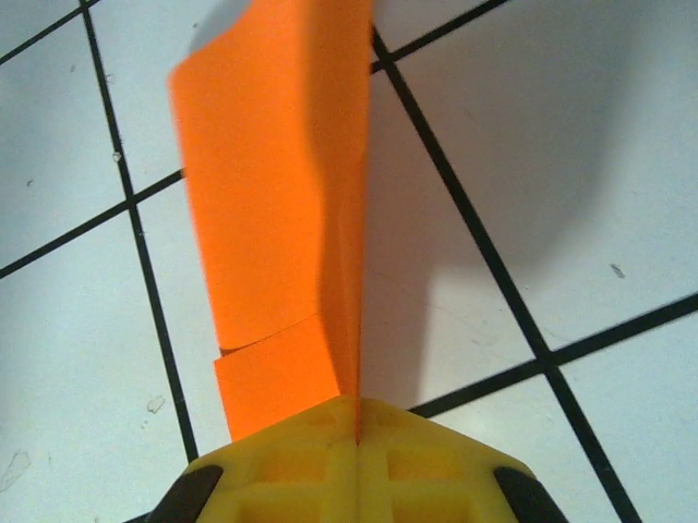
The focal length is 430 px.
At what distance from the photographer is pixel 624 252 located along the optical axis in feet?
0.34

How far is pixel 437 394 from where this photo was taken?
0.11 meters

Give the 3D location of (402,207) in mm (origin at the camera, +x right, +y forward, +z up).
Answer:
(16, 123, 16)

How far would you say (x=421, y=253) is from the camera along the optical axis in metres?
0.12

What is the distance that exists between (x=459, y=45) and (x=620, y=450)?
0.383ft

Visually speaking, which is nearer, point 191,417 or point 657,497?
point 657,497

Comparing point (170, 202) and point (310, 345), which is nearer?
point (310, 345)

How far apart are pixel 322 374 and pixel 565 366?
0.202 ft

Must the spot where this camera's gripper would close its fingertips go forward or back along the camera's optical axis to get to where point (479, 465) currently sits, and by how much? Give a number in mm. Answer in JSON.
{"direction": "back", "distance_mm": 29}

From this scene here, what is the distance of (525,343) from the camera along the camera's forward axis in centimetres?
10.7

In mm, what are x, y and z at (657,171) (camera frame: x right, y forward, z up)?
(78, 107, 23)

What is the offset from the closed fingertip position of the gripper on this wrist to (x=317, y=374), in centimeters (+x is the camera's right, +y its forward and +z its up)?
(-0.9, 2.6, 0.4)

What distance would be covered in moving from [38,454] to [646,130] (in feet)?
0.67

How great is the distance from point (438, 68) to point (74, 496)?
17.3 cm

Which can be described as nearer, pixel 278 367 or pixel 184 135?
pixel 278 367

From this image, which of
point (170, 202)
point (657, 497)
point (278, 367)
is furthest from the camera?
point (170, 202)

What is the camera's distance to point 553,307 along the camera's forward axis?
107 millimetres

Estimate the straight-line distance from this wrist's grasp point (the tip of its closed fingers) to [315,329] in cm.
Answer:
3.4

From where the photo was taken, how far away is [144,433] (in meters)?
0.13

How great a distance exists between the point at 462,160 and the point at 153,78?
0.12m

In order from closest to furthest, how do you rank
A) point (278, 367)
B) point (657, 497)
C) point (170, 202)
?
point (657, 497), point (278, 367), point (170, 202)

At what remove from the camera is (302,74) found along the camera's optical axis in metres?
0.14

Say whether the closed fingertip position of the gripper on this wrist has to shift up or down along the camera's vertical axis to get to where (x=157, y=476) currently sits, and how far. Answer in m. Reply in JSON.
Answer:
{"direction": "down", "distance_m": 0.029}

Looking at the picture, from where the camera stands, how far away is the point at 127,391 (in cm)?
13.5

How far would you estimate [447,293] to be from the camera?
0.376 feet

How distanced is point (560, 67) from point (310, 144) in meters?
0.07

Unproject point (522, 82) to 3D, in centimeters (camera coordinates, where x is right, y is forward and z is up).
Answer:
(5.0, 12.2, 5.2)
